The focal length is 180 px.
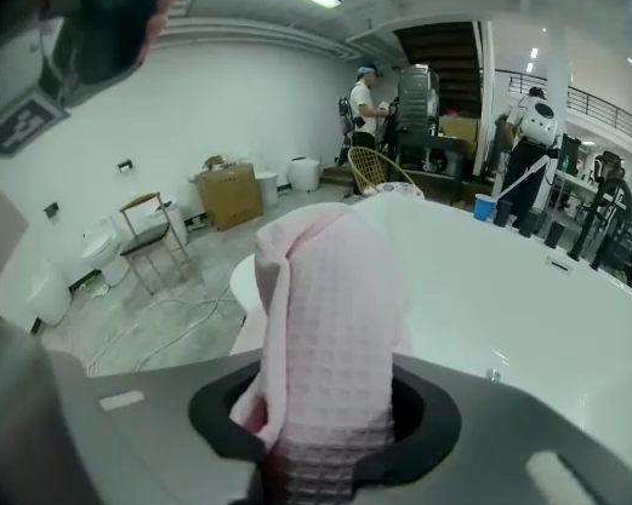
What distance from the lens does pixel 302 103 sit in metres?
2.728

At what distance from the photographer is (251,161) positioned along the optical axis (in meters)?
2.551

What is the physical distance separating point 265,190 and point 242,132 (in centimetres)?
101.4

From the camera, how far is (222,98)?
6.520 feet

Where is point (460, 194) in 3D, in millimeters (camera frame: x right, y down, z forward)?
(1981, -822, 2062)

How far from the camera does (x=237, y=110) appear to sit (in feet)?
7.174

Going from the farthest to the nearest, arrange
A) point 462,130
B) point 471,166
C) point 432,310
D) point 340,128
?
point 340,128 > point 471,166 > point 462,130 > point 432,310

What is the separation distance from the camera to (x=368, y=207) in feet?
2.122

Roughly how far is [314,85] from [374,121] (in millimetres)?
1849

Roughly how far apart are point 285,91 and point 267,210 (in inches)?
81.57

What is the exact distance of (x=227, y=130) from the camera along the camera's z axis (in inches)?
87.72

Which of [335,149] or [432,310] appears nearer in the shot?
[432,310]

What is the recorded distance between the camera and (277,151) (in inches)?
111.66

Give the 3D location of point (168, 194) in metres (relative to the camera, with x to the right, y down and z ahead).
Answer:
(-1.973, -0.776, 2.045)

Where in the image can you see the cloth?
(325, 315)

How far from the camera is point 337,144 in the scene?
3.561 metres

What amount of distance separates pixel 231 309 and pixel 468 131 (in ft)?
10.354

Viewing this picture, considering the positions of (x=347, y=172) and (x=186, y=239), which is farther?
(x=347, y=172)
